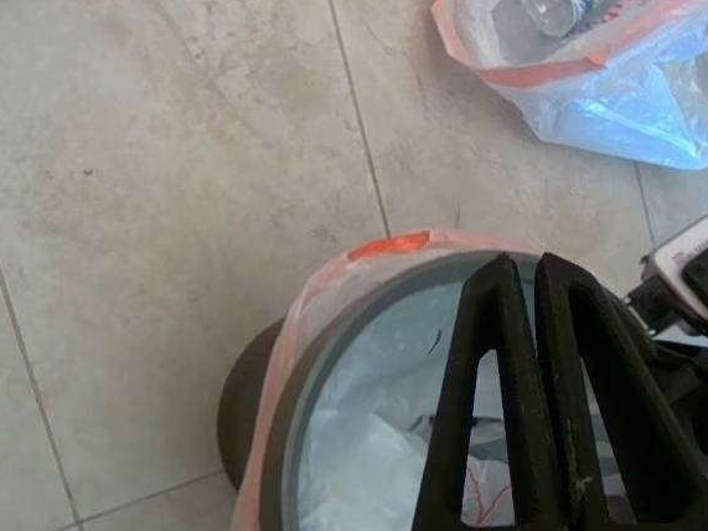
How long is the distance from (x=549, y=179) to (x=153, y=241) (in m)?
0.38

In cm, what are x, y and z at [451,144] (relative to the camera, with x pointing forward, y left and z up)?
(76.1, -9.4, 11.3)

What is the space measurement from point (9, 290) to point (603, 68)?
477 millimetres

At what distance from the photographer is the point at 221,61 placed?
2.282 ft

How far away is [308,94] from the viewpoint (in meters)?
0.72

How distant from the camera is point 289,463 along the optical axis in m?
0.37

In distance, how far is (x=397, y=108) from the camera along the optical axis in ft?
2.44

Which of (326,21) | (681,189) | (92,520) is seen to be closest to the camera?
(92,520)

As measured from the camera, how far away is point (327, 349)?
38.3 cm

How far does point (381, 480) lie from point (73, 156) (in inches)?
14.70

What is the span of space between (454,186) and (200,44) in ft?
0.83

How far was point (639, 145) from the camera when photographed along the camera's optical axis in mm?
749

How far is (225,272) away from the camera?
680mm

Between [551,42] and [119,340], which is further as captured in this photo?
[551,42]

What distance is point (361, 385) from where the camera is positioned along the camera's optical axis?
420 millimetres

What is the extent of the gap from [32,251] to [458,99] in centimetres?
39.0

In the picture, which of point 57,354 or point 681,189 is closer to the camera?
point 57,354

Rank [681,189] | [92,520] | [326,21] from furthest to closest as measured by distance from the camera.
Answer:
[681,189], [326,21], [92,520]

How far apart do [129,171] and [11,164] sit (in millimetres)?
81

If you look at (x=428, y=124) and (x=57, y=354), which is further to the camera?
(x=428, y=124)

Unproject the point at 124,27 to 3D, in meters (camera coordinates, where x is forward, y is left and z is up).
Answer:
(0.672, 0.176, 0.185)

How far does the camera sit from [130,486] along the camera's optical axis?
0.64 meters

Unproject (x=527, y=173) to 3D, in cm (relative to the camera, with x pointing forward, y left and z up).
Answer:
(78.8, -17.3, 9.1)
